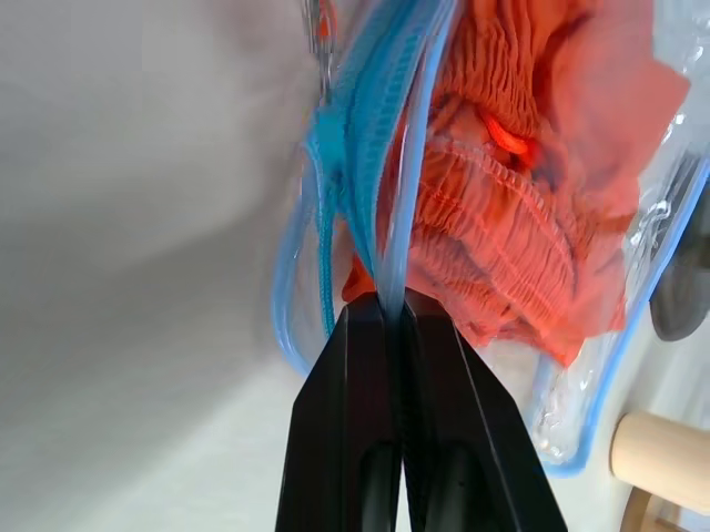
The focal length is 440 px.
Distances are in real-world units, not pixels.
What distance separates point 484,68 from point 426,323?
8.1 cm

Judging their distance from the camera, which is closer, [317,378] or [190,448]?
[317,378]

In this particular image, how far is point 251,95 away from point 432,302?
0.067m

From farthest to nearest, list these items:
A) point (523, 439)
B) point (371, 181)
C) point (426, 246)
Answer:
point (426, 246)
point (371, 181)
point (523, 439)

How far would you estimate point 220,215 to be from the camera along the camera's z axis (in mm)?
107

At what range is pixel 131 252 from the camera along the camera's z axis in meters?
0.096

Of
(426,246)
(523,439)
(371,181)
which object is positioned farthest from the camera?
(426,246)

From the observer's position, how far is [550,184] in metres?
0.142

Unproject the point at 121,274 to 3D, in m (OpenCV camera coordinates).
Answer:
(-0.050, 0.002, 0.096)

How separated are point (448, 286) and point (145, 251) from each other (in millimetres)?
85

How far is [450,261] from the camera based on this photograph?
5.11 inches

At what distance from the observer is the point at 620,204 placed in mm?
168

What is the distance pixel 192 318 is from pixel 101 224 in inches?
1.20

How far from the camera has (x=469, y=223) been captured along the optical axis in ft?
0.412

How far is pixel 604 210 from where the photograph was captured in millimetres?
163

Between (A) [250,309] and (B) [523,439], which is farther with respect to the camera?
(A) [250,309]

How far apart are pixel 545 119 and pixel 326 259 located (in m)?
0.085

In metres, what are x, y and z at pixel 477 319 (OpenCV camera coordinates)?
(0.042, 0.018, 0.145)

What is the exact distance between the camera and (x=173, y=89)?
95 millimetres

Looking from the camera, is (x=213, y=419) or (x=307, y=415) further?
(x=213, y=419)

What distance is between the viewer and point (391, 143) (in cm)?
9.1

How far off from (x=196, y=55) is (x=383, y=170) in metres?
0.049

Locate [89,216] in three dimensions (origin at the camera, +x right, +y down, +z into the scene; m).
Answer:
(-0.054, -0.010, 0.089)
